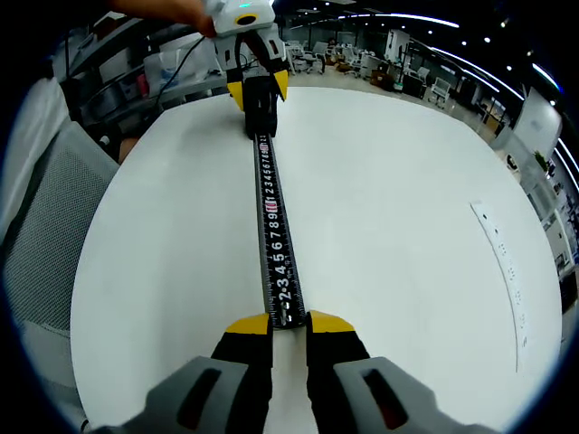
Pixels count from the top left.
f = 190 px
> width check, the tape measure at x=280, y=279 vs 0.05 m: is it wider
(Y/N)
N.
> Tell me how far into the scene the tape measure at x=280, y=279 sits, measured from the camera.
Around 0.129 m.
